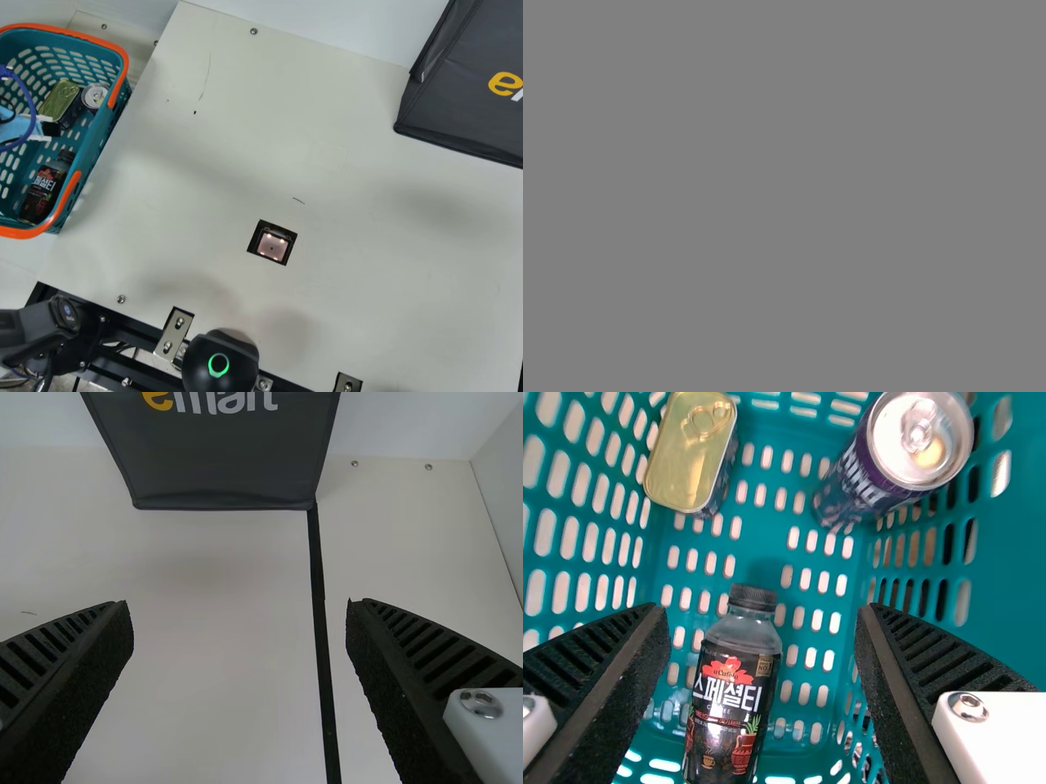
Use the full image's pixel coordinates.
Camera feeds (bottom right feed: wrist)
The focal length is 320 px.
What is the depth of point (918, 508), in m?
0.218
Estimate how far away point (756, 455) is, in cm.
30.1
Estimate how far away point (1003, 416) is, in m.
0.154
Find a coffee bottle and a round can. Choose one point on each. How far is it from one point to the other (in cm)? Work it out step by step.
Coffee bottle: pixel (732, 698), depth: about 23.5 cm
Round can: pixel (894, 458), depth: about 15.6 cm
Offset across the image: about 17.4 cm
Depth offset = 23.5 - 15.6 = 7.9 cm
Total distance = sqrt(offset across the image^2 + depth offset^2) = sqrt(17.4^2 + 7.9^2) = 19.1 cm
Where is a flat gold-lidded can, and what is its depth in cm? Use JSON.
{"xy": [691, 453], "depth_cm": 25.0}
